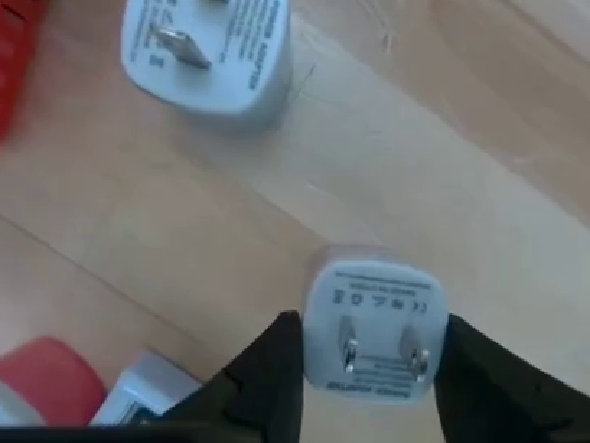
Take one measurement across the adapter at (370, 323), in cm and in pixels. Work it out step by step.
Real size ~ 2.9 cm
Edges: (303, 314), (444, 334)
Size in pixels = sqrt((444 - 303)**2 + (334 - 314)**2) = 142 px
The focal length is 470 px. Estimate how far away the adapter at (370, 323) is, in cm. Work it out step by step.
Depth = focal length * real size / size in pixels = 470 * 2.9 / 142 = 9.6 cm
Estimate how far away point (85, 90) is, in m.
0.120
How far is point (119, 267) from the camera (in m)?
0.126
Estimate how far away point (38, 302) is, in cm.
12.7
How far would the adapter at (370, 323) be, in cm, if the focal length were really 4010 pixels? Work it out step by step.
Depth = focal length * real size / size in pixels = 4010 * 2.9 / 142 = 81.9 cm
